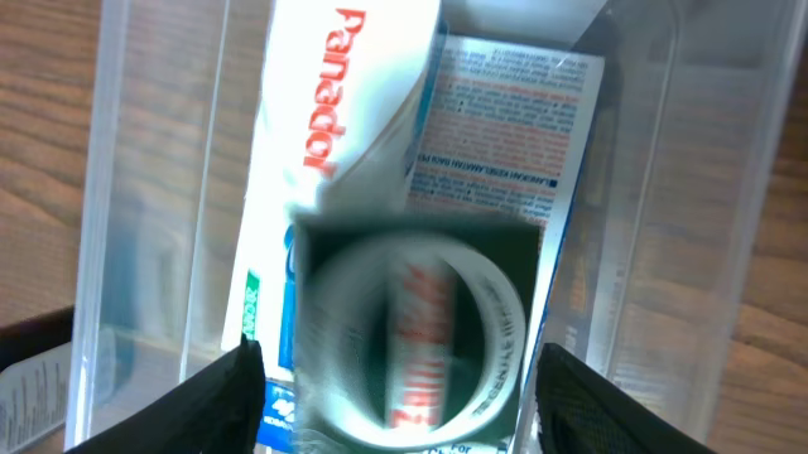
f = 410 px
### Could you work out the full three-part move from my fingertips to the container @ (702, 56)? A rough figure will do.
Right 0.12 m, up 0.07 m and forward 0.10 m.

